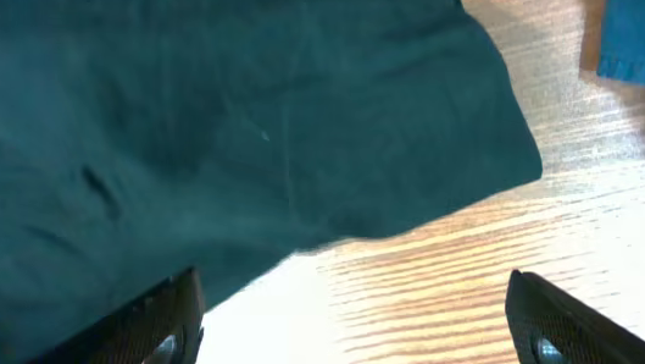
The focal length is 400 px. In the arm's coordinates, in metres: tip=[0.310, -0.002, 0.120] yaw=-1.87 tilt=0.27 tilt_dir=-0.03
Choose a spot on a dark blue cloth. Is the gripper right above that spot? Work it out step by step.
Dark blue cloth: pixel (641, 36)
Spot straight below the gripper: (381, 167)
Error right in the picture ≈ 0.123 m
Error up in the picture ≈ 0.070 m
Picture right, in the arm's axes = (cos(yaw), sin(yaw)) = (cos(-1.87), sin(-1.87)) = (-0.295, -0.956)
Picture up, in the arm's axes = (-sin(yaw), cos(yaw)) = (0.956, -0.295)
Move = error right × picture right + error up × picture up = 0.123 × (-0.295, -0.956) + 0.070 × (0.956, -0.295) = (0.031, -0.138) m
Goal = tip + move = (0.310, -0.002) + (0.031, -0.138) = (0.341, -0.140) m
Distance to move = √(0.031² + (-0.138)²) = 0.141 m
Lined up (within 0.02 m)? 0.141 ≥ 0.02, so no
